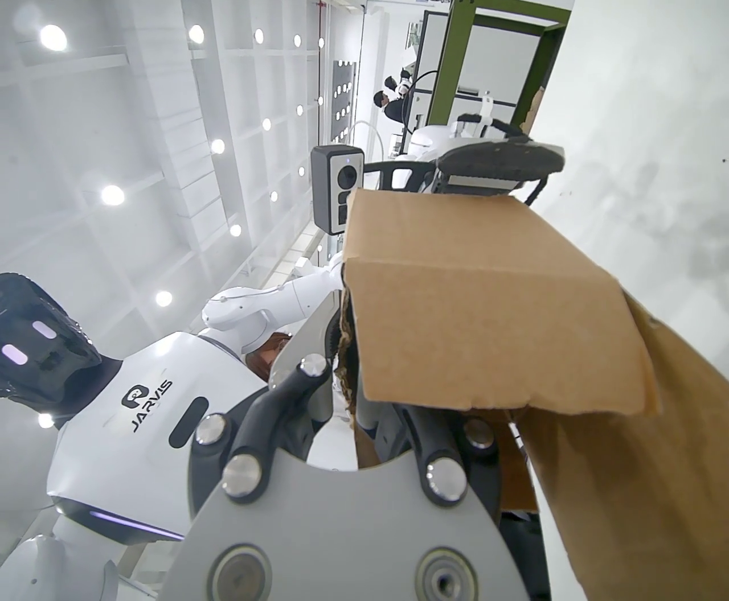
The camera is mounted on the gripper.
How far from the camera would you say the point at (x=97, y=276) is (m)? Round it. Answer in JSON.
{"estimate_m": 3.1}
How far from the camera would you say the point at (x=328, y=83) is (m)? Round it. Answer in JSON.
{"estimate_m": 5.9}
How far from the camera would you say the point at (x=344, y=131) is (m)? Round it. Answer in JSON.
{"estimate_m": 6.5}
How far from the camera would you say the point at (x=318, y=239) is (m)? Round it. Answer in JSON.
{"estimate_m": 6.4}
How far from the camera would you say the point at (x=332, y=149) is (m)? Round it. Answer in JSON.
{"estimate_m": 0.2}
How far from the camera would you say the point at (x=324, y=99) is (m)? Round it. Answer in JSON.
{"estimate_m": 6.0}
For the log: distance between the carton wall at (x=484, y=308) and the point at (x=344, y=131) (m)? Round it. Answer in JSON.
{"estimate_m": 7.4}
